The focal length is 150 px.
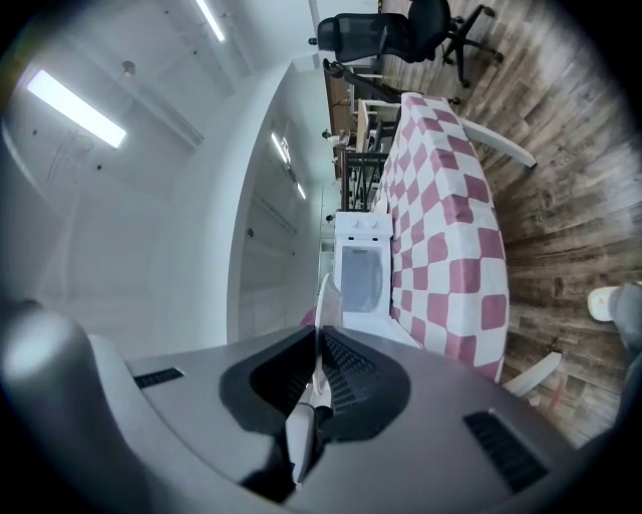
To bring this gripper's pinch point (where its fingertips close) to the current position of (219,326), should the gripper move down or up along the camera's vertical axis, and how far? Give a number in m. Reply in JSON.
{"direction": "down", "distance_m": 0.760}

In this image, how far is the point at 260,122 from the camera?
1.727 m

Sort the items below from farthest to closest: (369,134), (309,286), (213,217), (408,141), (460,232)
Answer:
1. (309,286)
2. (213,217)
3. (369,134)
4. (408,141)
5. (460,232)

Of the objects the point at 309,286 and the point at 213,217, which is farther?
the point at 309,286

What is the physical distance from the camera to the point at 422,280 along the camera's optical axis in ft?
1.205

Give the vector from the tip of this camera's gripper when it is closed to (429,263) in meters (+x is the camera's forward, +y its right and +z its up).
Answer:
(0.231, 0.280, 0.029)

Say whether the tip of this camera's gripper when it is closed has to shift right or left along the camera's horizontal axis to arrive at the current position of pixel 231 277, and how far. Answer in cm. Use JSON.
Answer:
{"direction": "left", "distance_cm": 98.7}

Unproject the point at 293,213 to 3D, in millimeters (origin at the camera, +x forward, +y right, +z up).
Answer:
(5056, -997, 1399)

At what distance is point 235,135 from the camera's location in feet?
5.792

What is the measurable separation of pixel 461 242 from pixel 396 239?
360mm

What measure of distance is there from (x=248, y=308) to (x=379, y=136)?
383.2 centimetres

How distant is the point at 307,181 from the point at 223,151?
3561mm

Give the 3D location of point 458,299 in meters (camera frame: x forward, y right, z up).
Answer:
(0.221, 0.256, -0.086)

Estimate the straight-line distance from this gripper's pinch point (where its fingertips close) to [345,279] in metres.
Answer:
0.614

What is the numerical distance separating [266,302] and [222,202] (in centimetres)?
311.8

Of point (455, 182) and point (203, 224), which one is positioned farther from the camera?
point (203, 224)

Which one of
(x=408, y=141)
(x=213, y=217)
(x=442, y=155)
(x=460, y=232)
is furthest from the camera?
(x=213, y=217)

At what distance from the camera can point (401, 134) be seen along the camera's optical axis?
1.464 feet

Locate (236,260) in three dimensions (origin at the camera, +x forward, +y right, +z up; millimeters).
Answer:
(1573, -972, -73)

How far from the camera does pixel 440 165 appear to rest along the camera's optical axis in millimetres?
268

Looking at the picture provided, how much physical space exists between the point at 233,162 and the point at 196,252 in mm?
1277

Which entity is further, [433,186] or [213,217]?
[213,217]

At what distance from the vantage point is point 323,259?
189.33 inches

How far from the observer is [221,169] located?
169.5 cm

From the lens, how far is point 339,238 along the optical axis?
0.647 meters

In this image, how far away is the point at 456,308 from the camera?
223mm

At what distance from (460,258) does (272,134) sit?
15.479 feet
